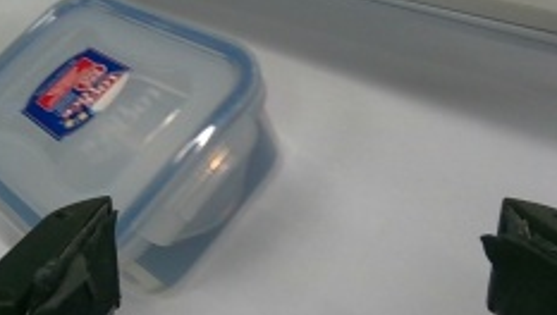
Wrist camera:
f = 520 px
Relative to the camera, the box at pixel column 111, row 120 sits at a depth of 17.5 cm.
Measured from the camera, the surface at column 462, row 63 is 21.3 cm away.
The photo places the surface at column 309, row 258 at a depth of 18.3 cm.
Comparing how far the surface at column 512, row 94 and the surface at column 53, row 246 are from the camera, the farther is the surface at column 512, row 94.
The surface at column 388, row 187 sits 19.0 cm from the camera.
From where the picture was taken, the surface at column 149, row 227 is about 15.2 cm away.
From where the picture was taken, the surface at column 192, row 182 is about 15.9 cm away.
